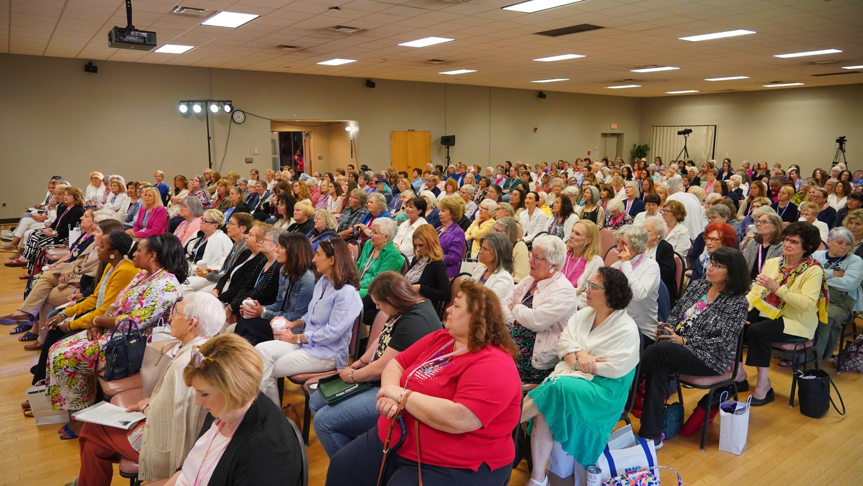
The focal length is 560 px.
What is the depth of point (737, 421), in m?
3.158
